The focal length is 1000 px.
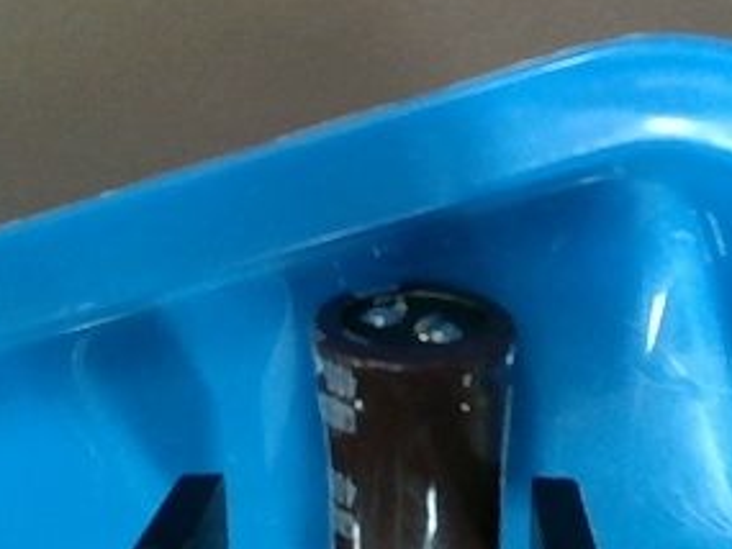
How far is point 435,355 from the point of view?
5.33 inches

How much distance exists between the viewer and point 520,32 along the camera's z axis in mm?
147

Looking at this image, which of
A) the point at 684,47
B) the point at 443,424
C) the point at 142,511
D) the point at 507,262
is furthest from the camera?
the point at 142,511

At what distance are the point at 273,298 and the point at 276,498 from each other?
3.7cm

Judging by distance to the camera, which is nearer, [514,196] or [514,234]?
[514,196]

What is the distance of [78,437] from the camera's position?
0.174 m

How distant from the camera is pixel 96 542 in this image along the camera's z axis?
0.595ft

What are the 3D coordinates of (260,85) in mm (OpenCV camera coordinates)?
(-16, -29, 154)

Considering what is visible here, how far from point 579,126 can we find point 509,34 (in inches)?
1.41

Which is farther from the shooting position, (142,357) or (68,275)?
(142,357)

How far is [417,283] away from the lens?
0.512 feet

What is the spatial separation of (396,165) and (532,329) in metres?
0.050

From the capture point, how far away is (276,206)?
0.124m

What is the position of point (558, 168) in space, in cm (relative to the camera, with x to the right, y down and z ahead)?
(2.4, -1.3, 12.0)

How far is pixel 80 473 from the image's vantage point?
6.95 inches

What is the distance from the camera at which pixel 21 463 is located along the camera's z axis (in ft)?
0.579

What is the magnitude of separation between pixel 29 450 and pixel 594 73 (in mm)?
116

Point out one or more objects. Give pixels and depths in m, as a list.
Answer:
- dark brown capacitor (414,514): 0.140 m
